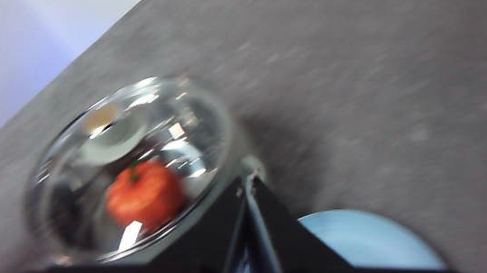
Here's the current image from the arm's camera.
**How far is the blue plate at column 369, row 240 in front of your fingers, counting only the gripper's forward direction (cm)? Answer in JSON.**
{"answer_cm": 21.7}

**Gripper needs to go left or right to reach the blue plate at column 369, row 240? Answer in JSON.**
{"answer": "right"}

